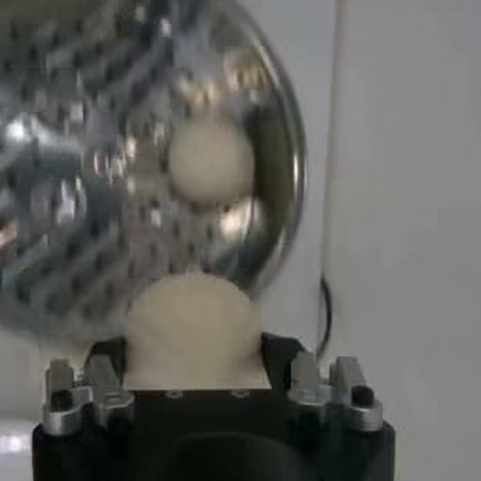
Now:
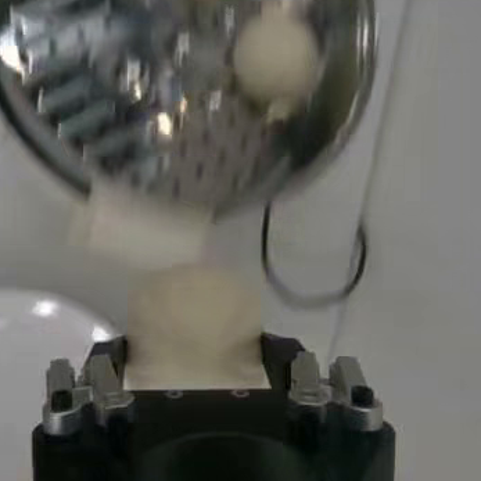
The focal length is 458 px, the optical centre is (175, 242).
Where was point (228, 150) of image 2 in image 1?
[176, 259]
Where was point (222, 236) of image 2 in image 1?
hidden
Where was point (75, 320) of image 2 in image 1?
hidden
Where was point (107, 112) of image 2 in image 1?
[49, 247]
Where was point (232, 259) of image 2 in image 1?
hidden
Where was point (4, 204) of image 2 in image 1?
out of view
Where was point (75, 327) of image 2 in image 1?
hidden
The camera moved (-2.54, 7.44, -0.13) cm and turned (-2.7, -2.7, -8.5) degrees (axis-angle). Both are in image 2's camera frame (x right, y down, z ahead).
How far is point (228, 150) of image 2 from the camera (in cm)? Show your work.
In image 1: (176, 259)
Lens distortion: small
Corrected for the turn = (176, 259) rotated by (2.7, 2.7, 8.5) degrees = (197, 239)
Parallax in y = 239 − 150 = 89 px
Pixels from centre = 239 − 242 = -3 px
Depth = (focal length × move down − pixels from centre × move ahead) ÷ parallax = (458 × 7.44 − (-3) × (-0.13)) ÷ 89 = (3407.52 − 0.39) ÷ 89 = 3407.13 ÷ 89 = 38.3 cm
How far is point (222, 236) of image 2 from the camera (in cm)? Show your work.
In image 1: hidden, so can't triangulate
Depth by eye ≈ 53.8 cm
